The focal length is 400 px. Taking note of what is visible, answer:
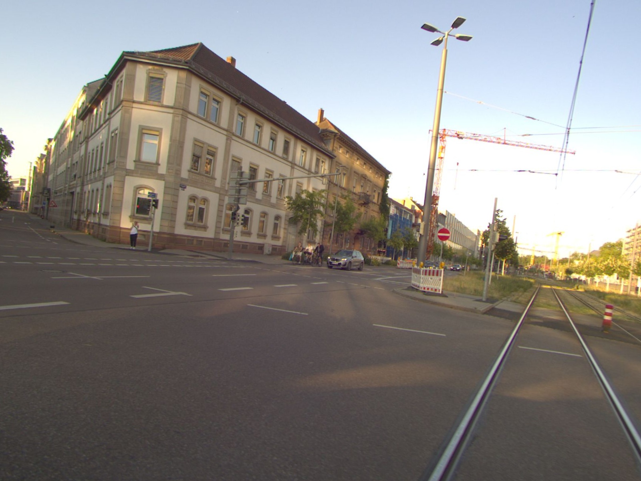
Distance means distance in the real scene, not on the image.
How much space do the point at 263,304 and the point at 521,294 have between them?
2246 centimetres

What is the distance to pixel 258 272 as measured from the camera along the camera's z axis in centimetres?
1957

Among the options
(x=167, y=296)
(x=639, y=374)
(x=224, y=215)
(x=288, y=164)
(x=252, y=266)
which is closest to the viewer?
(x=639, y=374)

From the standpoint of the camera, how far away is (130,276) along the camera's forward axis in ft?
39.8

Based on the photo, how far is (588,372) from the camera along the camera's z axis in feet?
21.3

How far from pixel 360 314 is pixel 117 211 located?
903 inches

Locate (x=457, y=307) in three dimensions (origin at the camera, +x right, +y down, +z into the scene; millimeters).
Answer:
(4484, 2107, 12888)

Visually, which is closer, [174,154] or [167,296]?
[167,296]

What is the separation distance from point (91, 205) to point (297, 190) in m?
19.7

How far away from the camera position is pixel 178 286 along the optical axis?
11.0 m

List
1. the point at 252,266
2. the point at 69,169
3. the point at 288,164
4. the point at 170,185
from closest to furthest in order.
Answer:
the point at 252,266, the point at 170,185, the point at 288,164, the point at 69,169

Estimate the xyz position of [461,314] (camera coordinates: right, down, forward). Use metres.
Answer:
(4.29, 2.17, 11.97)

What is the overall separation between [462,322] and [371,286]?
8.60 m

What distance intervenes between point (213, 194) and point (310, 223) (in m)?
9.95

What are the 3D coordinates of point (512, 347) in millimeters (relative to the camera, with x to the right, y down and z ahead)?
(3886, 2085, 7951)

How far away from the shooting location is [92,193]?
3672cm

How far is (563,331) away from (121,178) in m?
26.5

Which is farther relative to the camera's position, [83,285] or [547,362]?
[83,285]

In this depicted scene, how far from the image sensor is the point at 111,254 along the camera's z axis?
1991 centimetres

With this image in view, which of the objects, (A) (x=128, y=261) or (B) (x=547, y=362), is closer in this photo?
(B) (x=547, y=362)

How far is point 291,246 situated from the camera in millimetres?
43001

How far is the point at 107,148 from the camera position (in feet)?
100

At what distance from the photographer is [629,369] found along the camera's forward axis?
280 inches
